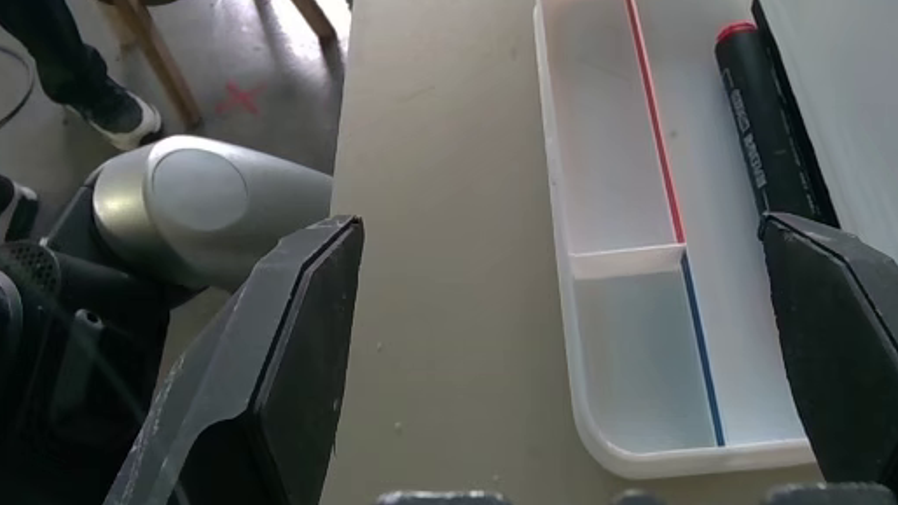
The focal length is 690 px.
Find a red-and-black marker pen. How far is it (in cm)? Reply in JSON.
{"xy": [773, 158], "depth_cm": 22.0}
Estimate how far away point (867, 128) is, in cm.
20.7
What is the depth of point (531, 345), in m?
0.21
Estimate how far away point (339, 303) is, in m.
0.11
